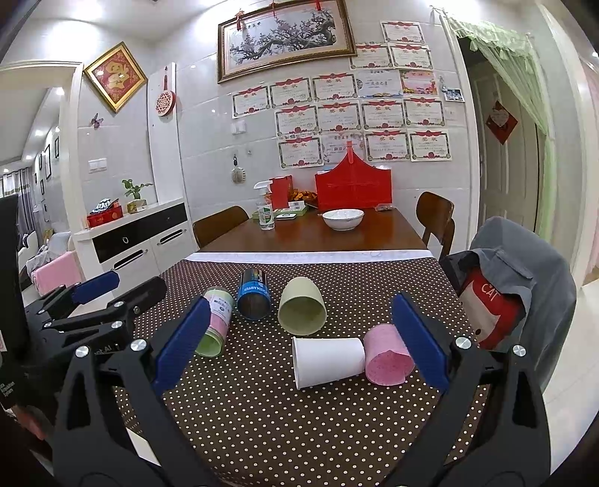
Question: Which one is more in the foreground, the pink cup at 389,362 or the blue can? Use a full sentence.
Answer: In this photo, of the pink cup at 389,362 and the blue can, the one closer to the camera is the pink cup.

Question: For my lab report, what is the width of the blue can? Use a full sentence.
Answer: A gripper closing on the blue can needs an opening of about 5.9cm.

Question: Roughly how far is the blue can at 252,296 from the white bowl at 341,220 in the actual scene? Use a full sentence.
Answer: The blue can at 252,296 and the white bowl at 341,220 sit about 52.6cm from each other.

